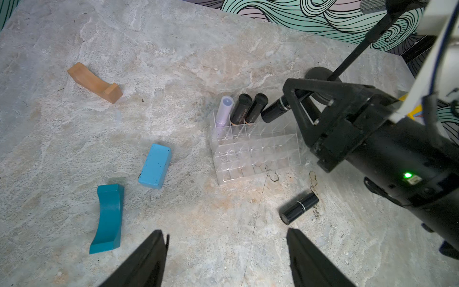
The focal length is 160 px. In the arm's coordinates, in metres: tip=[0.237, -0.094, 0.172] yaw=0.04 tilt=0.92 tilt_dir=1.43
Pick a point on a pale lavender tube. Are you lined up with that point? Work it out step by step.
Pale lavender tube: at (227, 102)
Spot straight below the gripper: (200, 230)
Gap right in the image ≈ 0.016 m
Gap up in the image ≈ 0.146 m
Image right, in the arm's axes = (cos(yaw), sin(yaw)) = (cos(0.04), sin(0.04)) = (0.999, 0.040)
Image up, in the arm's axes = (-sin(yaw), cos(yaw)) = (-0.040, 0.999)
Move = gap right × image right + gap up × image up = 0.016 × (0.999, 0.040) + 0.146 × (-0.040, 0.999) = (0.010, 0.146) m
Goal = tip + move = (0.237, -0.094) + (0.010, 0.146) = (0.247, 0.052) m
Length of the move = √(0.010² + 0.146²) = 0.146 m
Lined up (within 0.02 m)? 0.146 ≥ 0.02, so no
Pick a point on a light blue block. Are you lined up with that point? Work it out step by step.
Light blue block: at (152, 176)
Spot straight below the gripper: (200, 230)
Gap right in the image ≈ -0.075 m
Gap up in the image ≈ 0.065 m
Image right, in the arm's axes = (cos(yaw), sin(yaw)) = (cos(0.04), sin(0.04)) = (0.999, 0.040)
Image up, in the arm's axes = (-sin(yaw), cos(yaw)) = (-0.040, 0.999)
Move = gap right × image right + gap up × image up = -0.075 × (0.999, 0.040) + 0.065 × (-0.040, 0.999) = (-0.078, 0.062) m
Goal = tip + move = (0.237, -0.094) + (-0.078, 0.062) = (0.159, -0.032) m
Length of the move = √((-0.078)² + 0.062²) = 0.100 m
Lined up (within 0.02 m)? 0.100 ≥ 0.02, so no
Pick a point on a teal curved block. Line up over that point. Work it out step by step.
Teal curved block: at (107, 238)
Spot straight below the gripper: (200, 230)
Gap right in the image ≈ -0.115 m
Gap up in the image ≈ -0.007 m
Image right, in the arm's axes = (cos(yaw), sin(yaw)) = (cos(0.04), sin(0.04)) = (0.999, 0.040)
Image up, in the arm's axes = (-sin(yaw), cos(yaw)) = (-0.040, 0.999)
Move = gap right × image right + gap up × image up = -0.115 × (0.999, 0.040) + (-0.007) × (-0.040, 0.999) = (-0.115, -0.012) m
Goal = tip + move = (0.237, -0.094) + (-0.115, -0.012) = (0.122, -0.106) m
Length of the move = √((-0.115)² + (-0.012)²) = 0.116 m
Lined up to begin with (within 0.02 m)? 0.116 ≥ 0.02, so no
